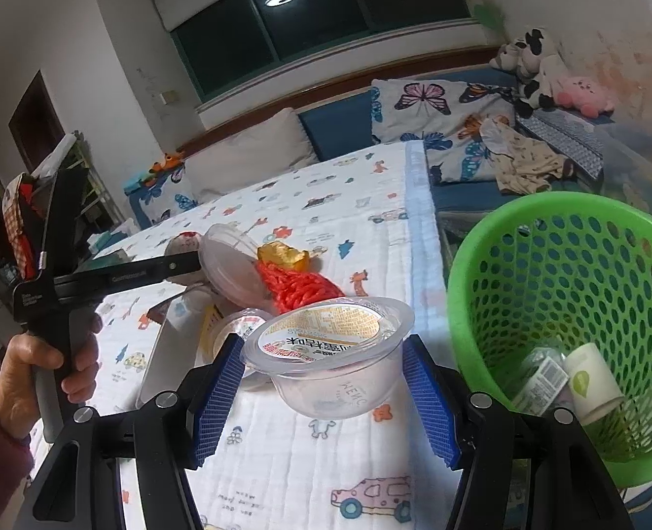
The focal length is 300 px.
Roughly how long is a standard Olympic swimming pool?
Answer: An Olympic swimming pool is 50 metres long.
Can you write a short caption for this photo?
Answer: A gripper holds a clear plastic container above a patterned white cloth, next to a basket with some rubbish in it.
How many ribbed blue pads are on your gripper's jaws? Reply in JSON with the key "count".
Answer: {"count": 2}
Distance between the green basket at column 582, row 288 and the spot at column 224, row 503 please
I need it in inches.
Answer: 15.9 inches
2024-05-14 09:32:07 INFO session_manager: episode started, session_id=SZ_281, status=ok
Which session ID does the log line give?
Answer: SZ_281
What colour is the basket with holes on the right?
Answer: The basket is bright green.
